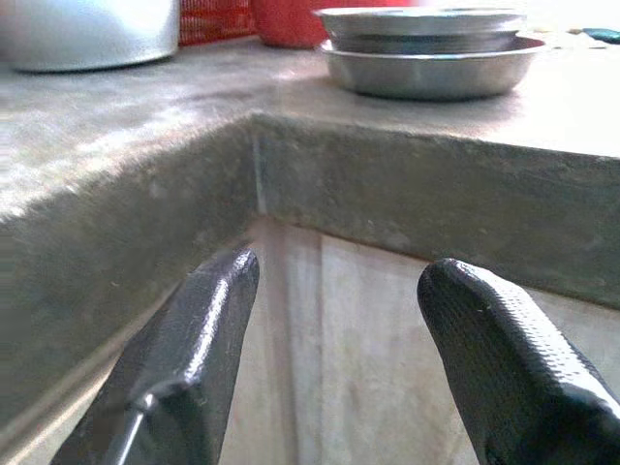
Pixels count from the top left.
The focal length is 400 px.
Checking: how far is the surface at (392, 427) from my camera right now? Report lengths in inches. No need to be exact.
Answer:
15 inches
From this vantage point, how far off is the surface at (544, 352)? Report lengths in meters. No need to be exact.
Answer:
0.06 meters
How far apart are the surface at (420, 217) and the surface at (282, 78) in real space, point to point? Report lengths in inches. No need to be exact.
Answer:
8 inches
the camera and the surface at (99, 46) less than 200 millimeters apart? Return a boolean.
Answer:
false
